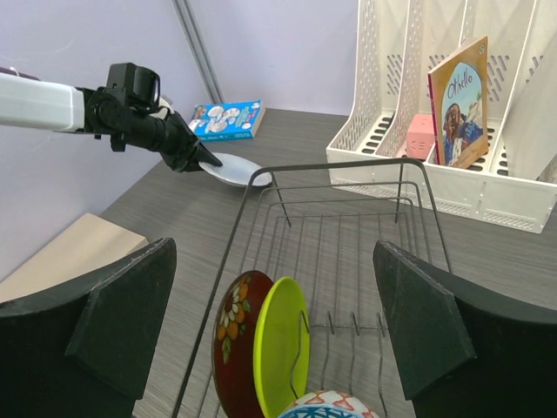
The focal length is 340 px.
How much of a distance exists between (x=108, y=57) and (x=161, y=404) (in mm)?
670

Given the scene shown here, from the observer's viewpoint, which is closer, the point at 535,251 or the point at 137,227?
the point at 535,251

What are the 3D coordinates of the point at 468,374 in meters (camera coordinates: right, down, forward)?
(0.042, 0.037, 0.074)

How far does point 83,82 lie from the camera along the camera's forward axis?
0.69 m

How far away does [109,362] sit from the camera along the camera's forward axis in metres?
0.09

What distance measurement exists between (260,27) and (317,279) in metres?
0.58

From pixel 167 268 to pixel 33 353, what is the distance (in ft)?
0.24

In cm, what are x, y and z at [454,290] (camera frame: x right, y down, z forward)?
(4.6, 2.1, 8.8)

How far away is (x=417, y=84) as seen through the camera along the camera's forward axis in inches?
25.56

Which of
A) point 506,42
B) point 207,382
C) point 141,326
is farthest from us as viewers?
point 506,42

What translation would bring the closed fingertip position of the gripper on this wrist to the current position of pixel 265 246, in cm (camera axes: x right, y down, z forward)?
(-2.2, 4.4, 41.9)

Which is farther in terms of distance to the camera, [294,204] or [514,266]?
[294,204]

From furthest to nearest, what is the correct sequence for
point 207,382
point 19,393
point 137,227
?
point 137,227 → point 207,382 → point 19,393

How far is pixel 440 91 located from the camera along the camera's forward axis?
18.79 inches

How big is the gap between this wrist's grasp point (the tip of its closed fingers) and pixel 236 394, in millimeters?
217

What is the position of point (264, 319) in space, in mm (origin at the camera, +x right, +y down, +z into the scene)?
(-14, 101, 310)

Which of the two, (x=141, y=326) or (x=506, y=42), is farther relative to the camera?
(x=506, y=42)

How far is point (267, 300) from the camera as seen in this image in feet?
1.06

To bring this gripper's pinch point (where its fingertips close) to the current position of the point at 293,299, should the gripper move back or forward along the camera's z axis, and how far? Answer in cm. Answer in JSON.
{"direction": "forward", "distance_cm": 23.6}

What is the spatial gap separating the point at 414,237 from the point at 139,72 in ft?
1.58

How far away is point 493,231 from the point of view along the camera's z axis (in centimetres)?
48.8

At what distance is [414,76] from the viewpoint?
62.1cm

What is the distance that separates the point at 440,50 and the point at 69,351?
0.70m

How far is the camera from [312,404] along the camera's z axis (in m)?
0.27

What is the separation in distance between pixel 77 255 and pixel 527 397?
28.40 inches

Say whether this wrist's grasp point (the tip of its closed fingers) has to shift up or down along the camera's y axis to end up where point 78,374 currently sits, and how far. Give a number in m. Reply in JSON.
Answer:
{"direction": "down", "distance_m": 0.021}

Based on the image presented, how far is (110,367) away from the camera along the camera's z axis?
9.3 cm
